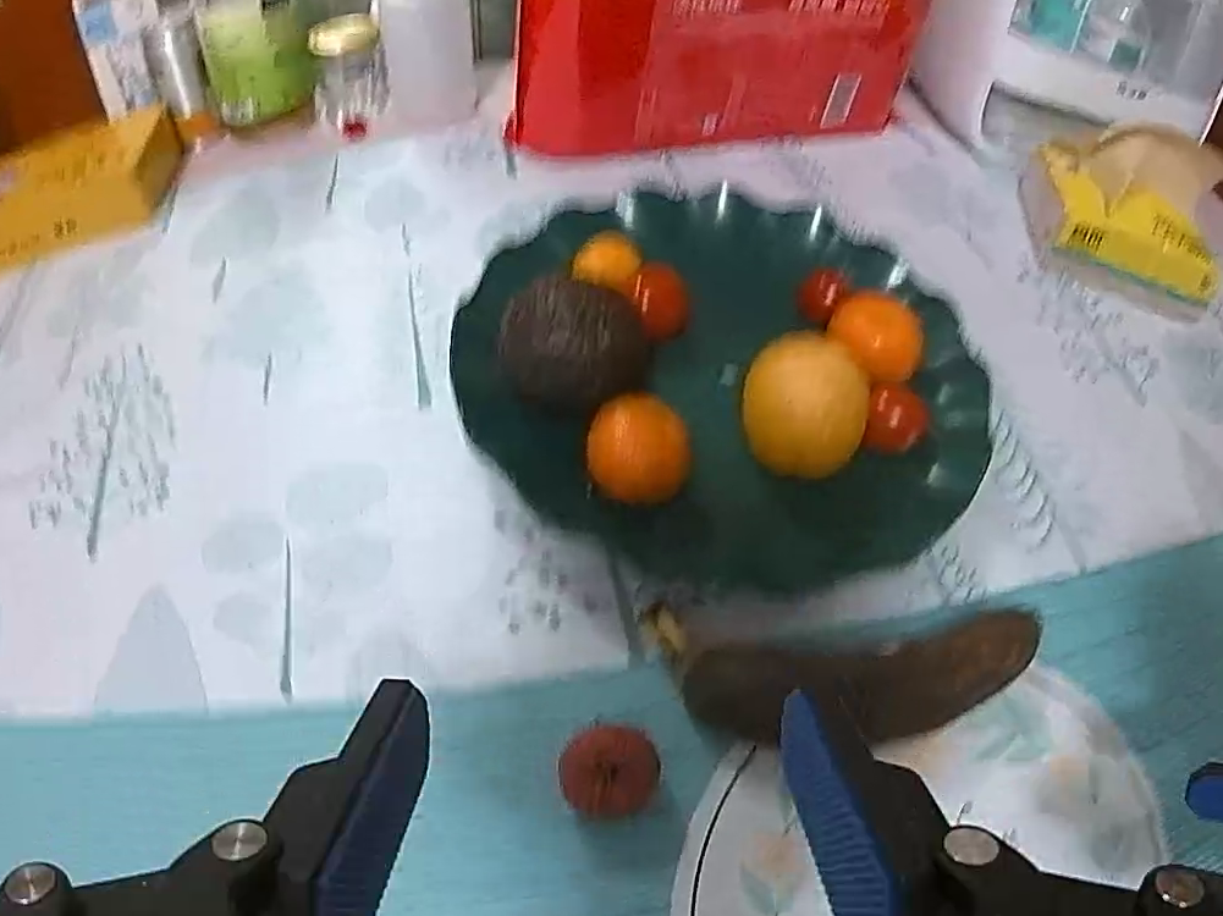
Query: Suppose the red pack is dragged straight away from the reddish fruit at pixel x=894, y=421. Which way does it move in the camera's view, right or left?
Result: Left
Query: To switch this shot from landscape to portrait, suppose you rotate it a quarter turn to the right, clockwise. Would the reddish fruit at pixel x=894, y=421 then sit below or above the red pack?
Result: Below
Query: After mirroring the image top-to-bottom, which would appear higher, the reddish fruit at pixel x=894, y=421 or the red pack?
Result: The reddish fruit
